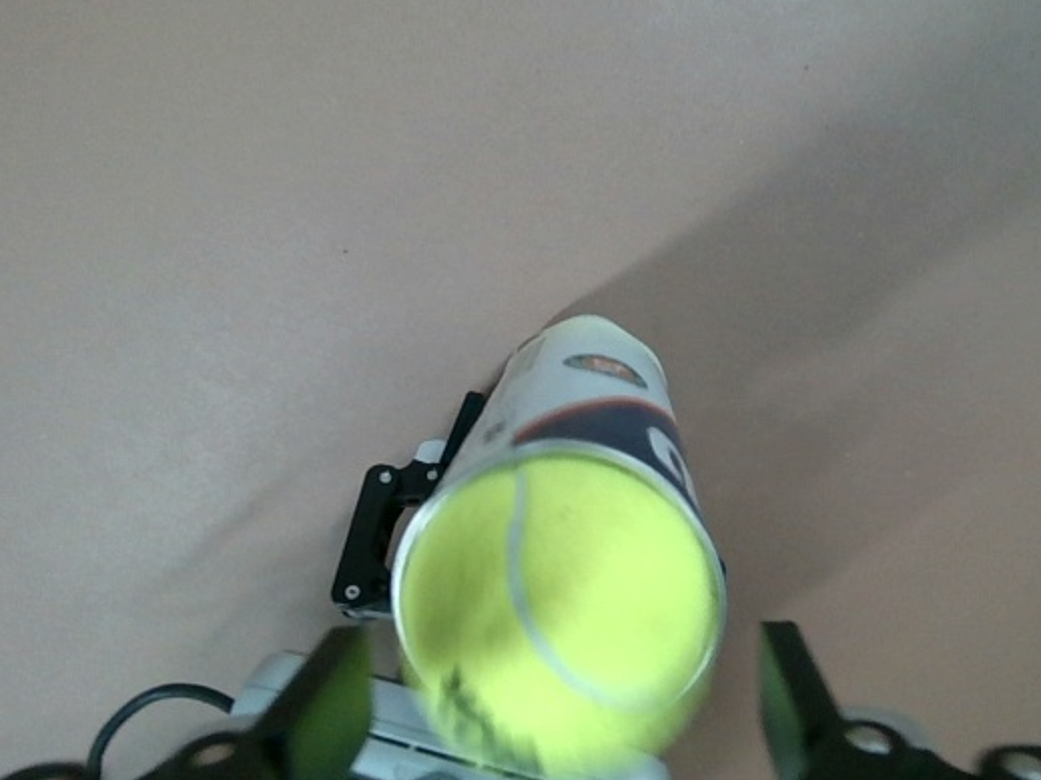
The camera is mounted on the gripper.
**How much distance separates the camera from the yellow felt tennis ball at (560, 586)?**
17.5 centimetres.

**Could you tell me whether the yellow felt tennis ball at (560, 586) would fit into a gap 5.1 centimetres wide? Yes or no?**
No.

